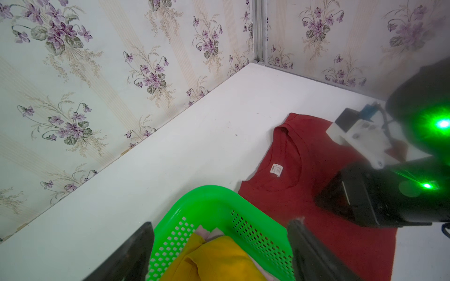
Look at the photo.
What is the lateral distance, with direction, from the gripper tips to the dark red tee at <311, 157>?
Best guess: 18.7 centimeters to the right.
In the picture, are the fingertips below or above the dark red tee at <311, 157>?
The fingertips appear below the dark red tee at <311, 157> in the picture.
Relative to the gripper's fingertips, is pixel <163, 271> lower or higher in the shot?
In the shot, pixel <163, 271> appears lower than the gripper's fingertips.
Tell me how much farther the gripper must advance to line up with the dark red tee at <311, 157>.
Still 21.4 centimeters.
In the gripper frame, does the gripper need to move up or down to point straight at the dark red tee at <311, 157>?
The gripper should go down.
